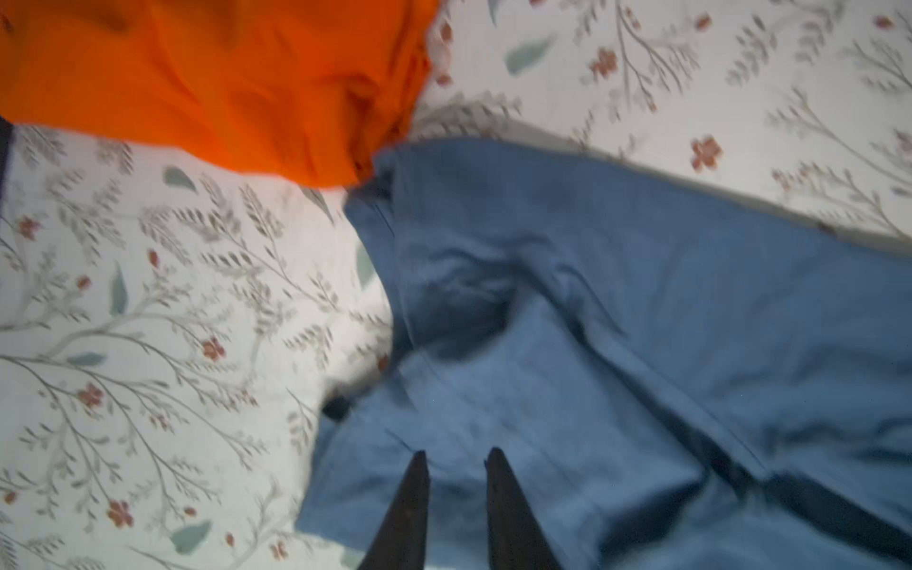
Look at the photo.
nearest to gripper (the bright orange t-shirt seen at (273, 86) | the blue cloth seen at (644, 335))	The blue cloth
